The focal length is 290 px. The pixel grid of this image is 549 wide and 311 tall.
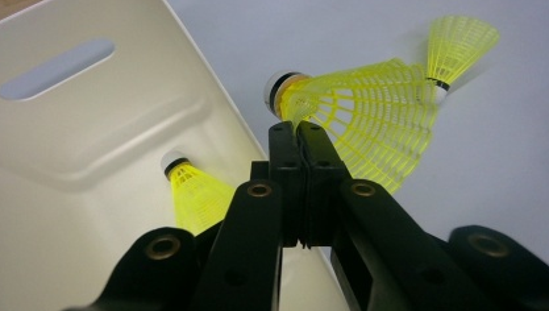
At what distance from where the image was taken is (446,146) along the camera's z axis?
0.31 metres

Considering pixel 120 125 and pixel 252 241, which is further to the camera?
pixel 120 125

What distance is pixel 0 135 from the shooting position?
0.820 feet

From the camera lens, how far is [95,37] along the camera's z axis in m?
0.22

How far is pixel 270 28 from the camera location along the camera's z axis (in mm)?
321

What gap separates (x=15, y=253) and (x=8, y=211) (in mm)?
42

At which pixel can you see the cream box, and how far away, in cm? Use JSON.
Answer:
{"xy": [94, 131], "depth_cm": 29.1}

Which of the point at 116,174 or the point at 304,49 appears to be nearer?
the point at 116,174

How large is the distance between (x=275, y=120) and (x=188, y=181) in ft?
0.36

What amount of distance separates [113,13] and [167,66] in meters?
0.08

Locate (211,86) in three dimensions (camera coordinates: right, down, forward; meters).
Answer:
(-0.068, -0.075, 0.309)

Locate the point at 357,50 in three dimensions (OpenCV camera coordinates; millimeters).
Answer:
(93, -117, 320)

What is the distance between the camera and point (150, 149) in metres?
0.30

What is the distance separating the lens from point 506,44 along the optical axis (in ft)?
1.07

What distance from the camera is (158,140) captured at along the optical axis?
11.70 inches

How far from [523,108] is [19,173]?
538 mm

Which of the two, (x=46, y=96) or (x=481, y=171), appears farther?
(x=481, y=171)

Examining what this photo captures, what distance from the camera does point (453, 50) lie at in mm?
278
